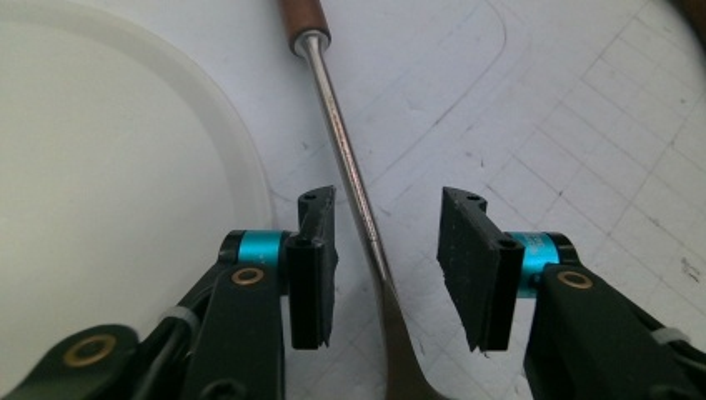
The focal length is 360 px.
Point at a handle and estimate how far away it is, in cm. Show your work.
Position in the image: (297, 20)
Endpoints: (286, 27), (323, 17)
Apparent span = √((323 − 286)² + (27 − 17)²) = 38 px
Real span ≈ 1.5 cm
Distance = focal length × real span / apparent span = 360 × 1.5 / 38 = 14.2 cm
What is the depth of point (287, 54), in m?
0.153
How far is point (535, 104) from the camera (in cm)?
15.9
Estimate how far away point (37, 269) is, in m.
0.104
